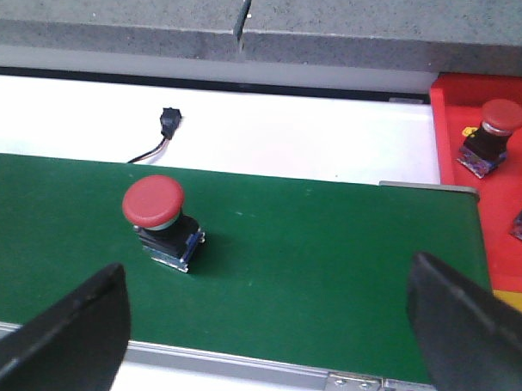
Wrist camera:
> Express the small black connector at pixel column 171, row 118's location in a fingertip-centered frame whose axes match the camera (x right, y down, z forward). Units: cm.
(-10.8, -9.8, 37.2)
